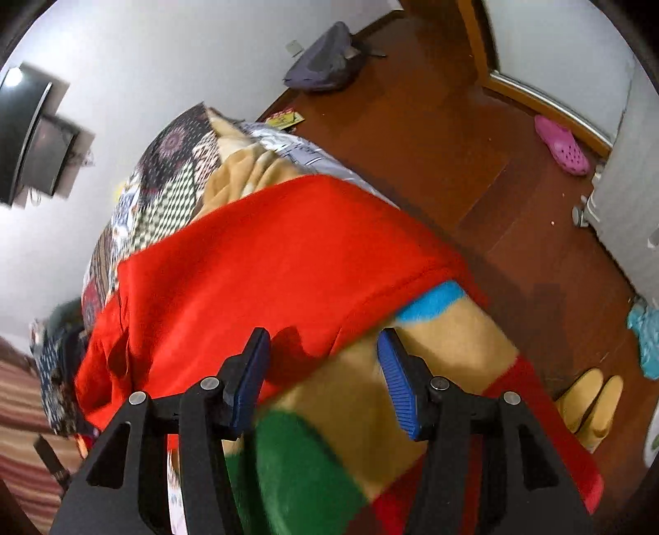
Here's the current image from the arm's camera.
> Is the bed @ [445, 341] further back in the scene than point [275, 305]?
No
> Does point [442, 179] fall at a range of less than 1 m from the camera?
Yes
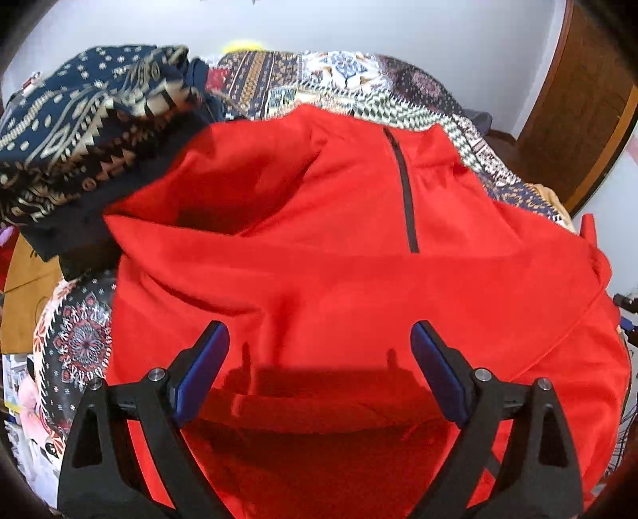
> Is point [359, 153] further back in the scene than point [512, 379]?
Yes
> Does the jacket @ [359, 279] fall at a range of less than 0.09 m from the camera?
No
